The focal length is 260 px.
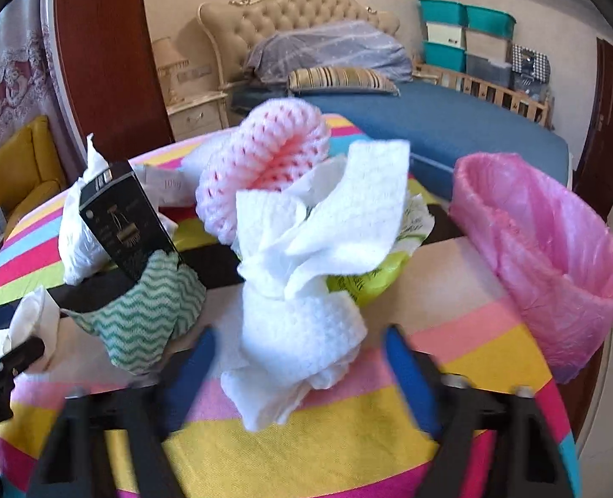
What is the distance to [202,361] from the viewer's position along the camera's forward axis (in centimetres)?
8.7

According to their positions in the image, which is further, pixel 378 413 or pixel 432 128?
pixel 432 128

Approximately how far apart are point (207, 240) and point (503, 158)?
34.3 centimetres

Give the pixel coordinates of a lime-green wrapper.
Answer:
(362, 279)

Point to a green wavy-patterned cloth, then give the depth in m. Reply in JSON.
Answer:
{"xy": [147, 312], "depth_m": 0.113}

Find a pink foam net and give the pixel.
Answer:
[265,161]

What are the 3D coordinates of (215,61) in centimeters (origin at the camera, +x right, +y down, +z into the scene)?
(-64.2, -136.1, 143.4)

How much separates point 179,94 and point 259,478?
2012mm

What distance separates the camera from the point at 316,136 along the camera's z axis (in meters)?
0.13

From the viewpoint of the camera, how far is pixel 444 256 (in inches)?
6.55

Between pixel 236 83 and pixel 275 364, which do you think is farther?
pixel 236 83

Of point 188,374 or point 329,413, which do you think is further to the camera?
point 329,413

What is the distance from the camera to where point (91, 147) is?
0.15m

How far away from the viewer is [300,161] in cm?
13.1

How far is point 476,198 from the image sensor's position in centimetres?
16.2

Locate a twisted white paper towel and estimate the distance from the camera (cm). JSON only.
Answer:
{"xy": [311, 287], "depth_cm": 8.5}

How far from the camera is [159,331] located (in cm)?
11.7

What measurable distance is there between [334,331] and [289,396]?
1.45 inches

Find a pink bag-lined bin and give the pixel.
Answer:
(552,258)

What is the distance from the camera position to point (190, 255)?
18.5 centimetres

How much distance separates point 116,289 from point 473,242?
10.80 inches

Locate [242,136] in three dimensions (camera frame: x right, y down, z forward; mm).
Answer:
(-32, -57, 119)
